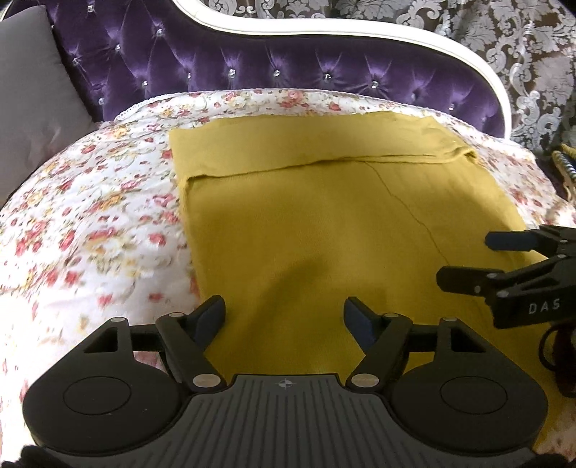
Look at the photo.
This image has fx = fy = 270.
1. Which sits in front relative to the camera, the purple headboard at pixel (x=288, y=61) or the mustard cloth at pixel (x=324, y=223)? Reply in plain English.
Of the purple headboard at pixel (x=288, y=61) and the mustard cloth at pixel (x=324, y=223), the one in front from the camera's view is the mustard cloth.
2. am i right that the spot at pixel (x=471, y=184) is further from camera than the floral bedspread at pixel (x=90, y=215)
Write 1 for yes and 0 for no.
1
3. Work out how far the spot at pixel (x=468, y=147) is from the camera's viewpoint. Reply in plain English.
The range from the camera to the spot at pixel (x=468, y=147) is 312 mm.
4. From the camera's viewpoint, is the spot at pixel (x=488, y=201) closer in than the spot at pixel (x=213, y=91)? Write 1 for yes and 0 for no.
1
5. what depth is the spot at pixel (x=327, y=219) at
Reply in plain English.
Looking through the camera, the spot at pixel (x=327, y=219) is about 217 mm away.
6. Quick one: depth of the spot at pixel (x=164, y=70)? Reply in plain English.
From where the picture was taken, the spot at pixel (x=164, y=70) is about 435 mm away.
